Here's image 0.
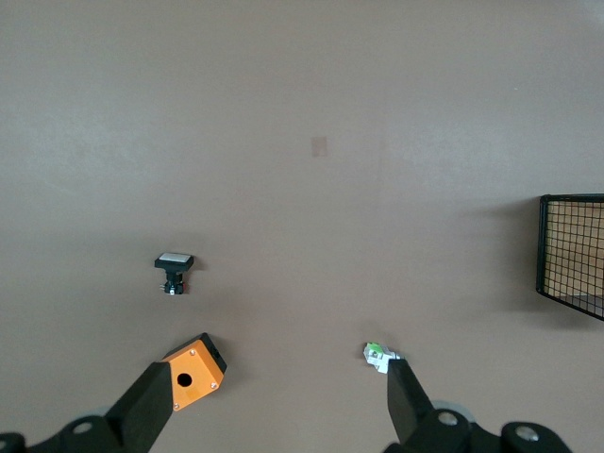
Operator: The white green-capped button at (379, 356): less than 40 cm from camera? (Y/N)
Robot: N.
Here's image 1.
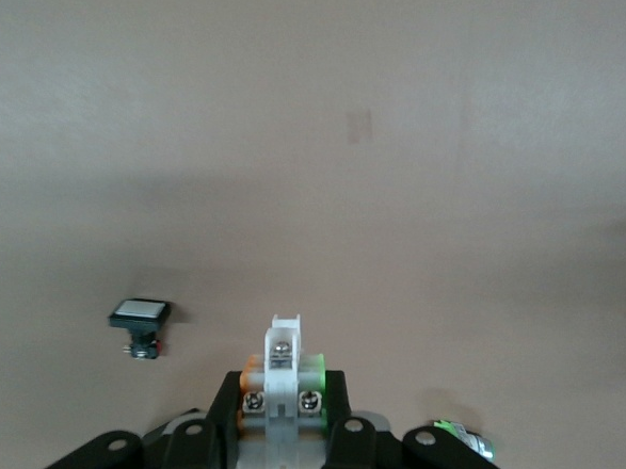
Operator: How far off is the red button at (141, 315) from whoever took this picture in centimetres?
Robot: Around 39.9 cm.
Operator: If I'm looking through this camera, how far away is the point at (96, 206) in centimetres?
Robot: Around 40.5 cm.
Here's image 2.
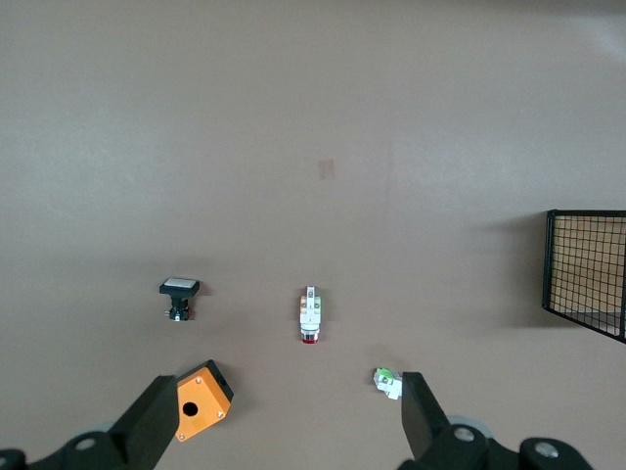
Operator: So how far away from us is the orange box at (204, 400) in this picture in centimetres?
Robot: Around 53.2 cm.
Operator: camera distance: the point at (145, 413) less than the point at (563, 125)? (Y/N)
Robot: Y.
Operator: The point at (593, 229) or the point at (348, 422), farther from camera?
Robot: The point at (348, 422).
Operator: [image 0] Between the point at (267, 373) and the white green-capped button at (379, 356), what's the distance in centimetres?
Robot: Around 18.4 cm.
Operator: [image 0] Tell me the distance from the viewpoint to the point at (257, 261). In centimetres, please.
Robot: Around 57.5 cm.
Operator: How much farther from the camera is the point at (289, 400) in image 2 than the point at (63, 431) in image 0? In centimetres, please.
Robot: 49.9 cm.
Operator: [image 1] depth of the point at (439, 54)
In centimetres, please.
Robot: Around 36.6 cm.
